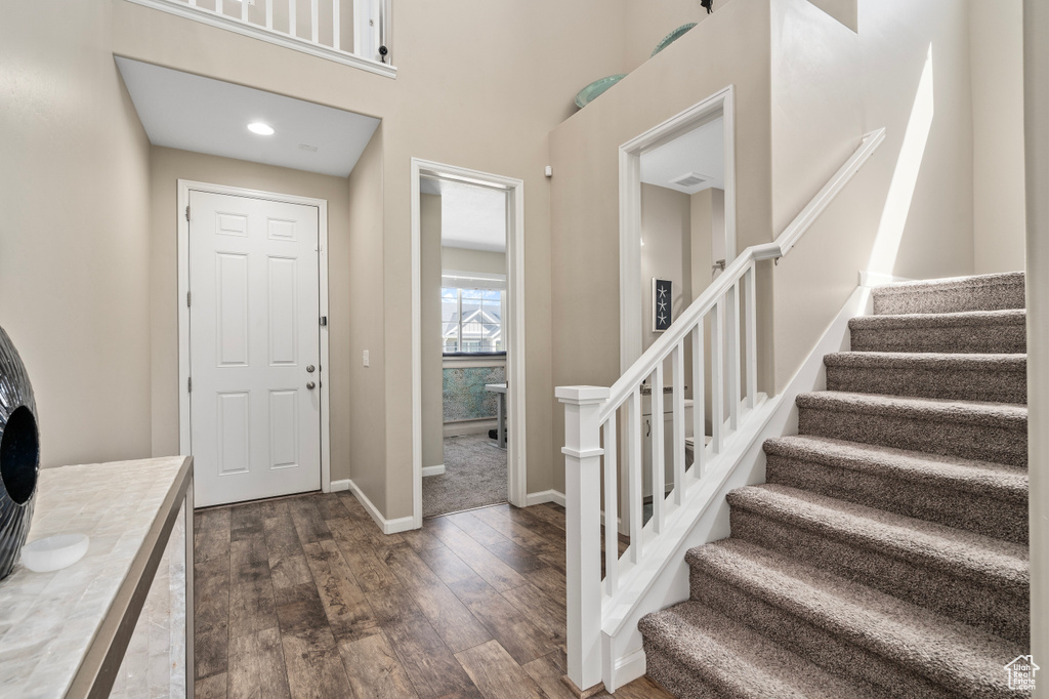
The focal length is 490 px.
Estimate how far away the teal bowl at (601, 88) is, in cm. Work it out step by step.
Edge pixels: (578, 108), (624, 73)
Actual size: about 40.2 cm
Size in pixels = sqrt((624 - 578)^2 + (108 - 73)^2) = 58 px
Depth = focal length * actual size / size in pixels = 490 * 40.2 / 58 = 339.6 cm
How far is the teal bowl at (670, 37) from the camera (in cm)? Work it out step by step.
Edge pixels: (650, 56), (696, 22)
Actual size: about 32.2 cm
Size in pixels = sqrt((696 - 650)^2 + (56 - 22)^2) = 57 px
Depth = focal length * actual size / size in pixels = 490 * 32.2 / 57 = 276.8 cm
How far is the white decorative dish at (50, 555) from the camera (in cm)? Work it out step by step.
Edge pixels: (19, 561), (89, 543)
Actual size: about 10.0 cm
Size in pixels = sqrt((89 - 19)^2 + (561 - 543)^2) = 72 px
Depth = focal length * actual size / size in pixels = 490 * 10.0 / 72 = 68.1 cm
